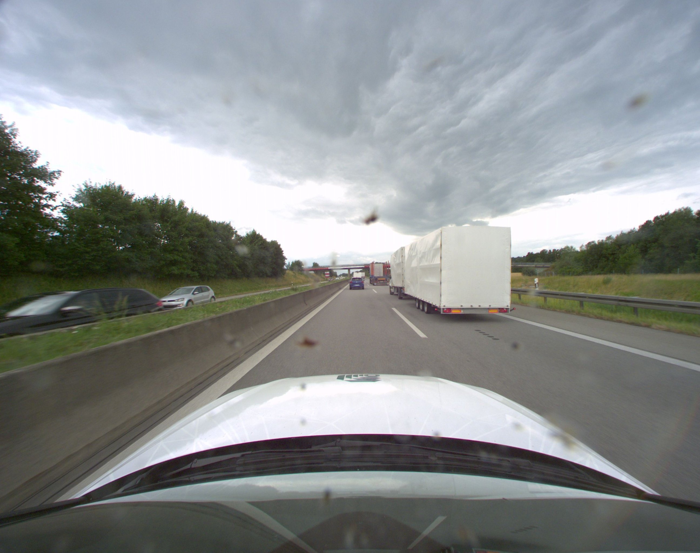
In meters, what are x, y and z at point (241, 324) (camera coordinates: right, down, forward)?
(-2.49, 1.06, 5.72)

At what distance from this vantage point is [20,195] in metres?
16.0

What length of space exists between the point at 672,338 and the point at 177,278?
40949mm

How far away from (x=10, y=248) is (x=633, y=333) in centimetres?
2844

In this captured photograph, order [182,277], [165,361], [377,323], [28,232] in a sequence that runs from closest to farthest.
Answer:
[165,361]
[377,323]
[28,232]
[182,277]

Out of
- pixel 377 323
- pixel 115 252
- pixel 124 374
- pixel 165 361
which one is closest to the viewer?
pixel 124 374

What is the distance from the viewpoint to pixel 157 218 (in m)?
28.7

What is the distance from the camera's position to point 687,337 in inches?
230

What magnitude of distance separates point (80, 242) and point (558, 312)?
31072 mm

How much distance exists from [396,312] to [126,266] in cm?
2755

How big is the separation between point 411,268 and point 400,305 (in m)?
2.36

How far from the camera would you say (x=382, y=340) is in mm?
6202

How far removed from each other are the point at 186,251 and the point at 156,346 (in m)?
34.5

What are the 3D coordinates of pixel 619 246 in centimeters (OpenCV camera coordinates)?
(6688, -699, 6630)

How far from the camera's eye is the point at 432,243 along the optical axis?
9.14 metres

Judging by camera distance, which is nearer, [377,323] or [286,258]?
[377,323]

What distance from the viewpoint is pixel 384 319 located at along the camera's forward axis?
922cm

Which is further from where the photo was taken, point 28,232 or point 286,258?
point 286,258

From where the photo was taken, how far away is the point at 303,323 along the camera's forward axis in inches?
343

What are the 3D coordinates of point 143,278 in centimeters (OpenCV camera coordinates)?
(-2291, 42, 2838)

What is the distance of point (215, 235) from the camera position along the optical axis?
122 feet

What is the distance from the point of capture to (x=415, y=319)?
356 inches

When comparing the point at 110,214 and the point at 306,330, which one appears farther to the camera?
the point at 110,214
